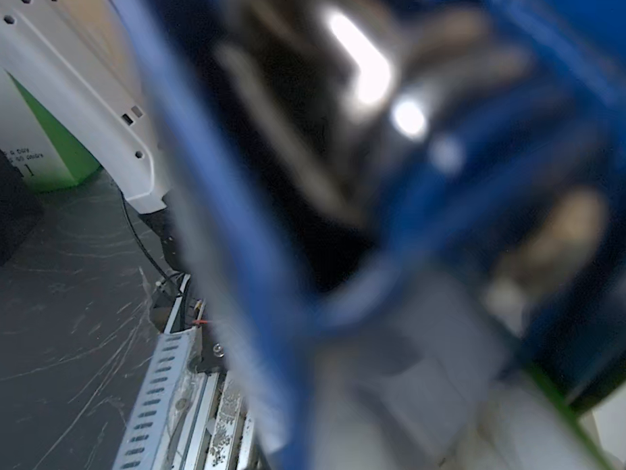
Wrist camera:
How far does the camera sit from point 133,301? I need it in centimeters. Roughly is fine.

~62 centimeters

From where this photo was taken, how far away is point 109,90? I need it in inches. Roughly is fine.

~17 inches

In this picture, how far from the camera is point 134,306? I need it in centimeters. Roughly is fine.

~61 centimeters

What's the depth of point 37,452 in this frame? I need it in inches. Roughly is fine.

~20 inches

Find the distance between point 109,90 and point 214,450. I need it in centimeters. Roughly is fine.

~30 centimeters

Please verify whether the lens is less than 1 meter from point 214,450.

yes

